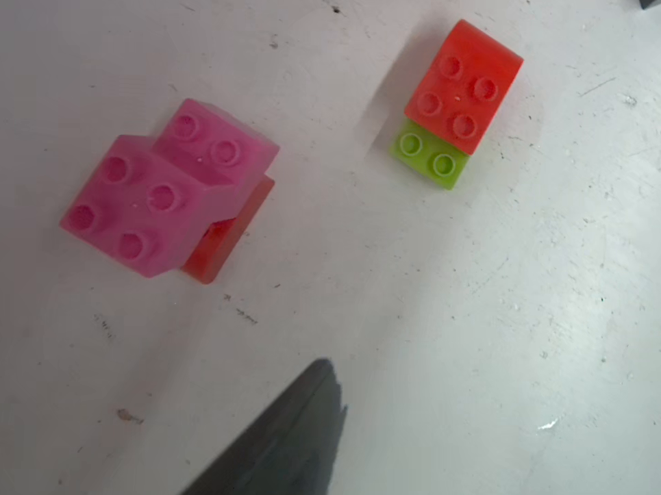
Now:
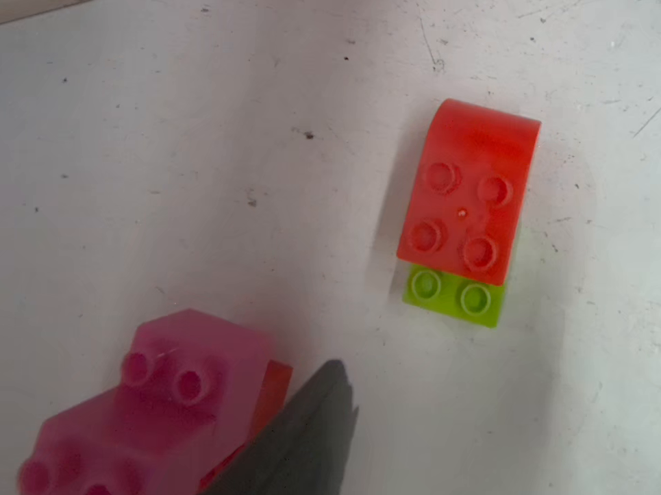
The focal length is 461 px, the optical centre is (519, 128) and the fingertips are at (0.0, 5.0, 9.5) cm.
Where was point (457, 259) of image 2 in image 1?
[447, 126]
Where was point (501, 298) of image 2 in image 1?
[460, 171]
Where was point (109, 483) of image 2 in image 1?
[173, 188]
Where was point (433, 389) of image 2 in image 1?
[383, 228]
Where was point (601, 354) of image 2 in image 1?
[513, 238]
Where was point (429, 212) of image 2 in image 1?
[436, 88]
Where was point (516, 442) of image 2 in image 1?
[436, 281]
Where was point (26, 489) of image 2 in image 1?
[106, 174]
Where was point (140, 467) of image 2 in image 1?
[189, 188]
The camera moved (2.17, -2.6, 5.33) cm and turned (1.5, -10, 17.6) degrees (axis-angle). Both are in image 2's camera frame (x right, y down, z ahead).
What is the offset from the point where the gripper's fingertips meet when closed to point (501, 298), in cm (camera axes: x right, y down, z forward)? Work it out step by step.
In image 1: (460, 171)
Lens distortion: small
Corrected for the turn = (460, 171) rotated by (-1.5, 10, -17.6) degrees = (557, 186)
Shift in y = 186 − 298 = -112 px
Pixels from centre = 186 − 128 = 58 px
Depth = (focal length × move down − pixels from centre × move ahead) ÷ shift = (461 × (-2.6) − 58 × 5.33) ÷ (-112) = (-1198.6 − 309.14) ÷ (-112) = -1507.74 ÷ (-112) = 13.5 cm
Right of the camera ≈ -0.5 cm
Down from the camera ≈ 4.7 cm
From the fingertips = (right, down, depth) − fingertips = (-0.5, 4.7, 13.5) − (0.0, 5.0, 9.5) = (-0.5, -0.3, 4.0) cm
Between the fingers? no
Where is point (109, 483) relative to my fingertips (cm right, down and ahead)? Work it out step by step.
In image 1: (173, 188)
Lens distortion: small, but non-square pixels can throw off triangulation
Estimated depth ≈ 10.5 cm
Right of the camera ≈ -9.4 cm
Down from the camera ≈ 7.6 cm
From the fingertips = (right, down, depth) − fingertips = (-9.4, 7.6, 10.5) − (0.0, 5.0, 9.5) = (-9.4, 2.6, 1.0) cm
Between the fingers? no
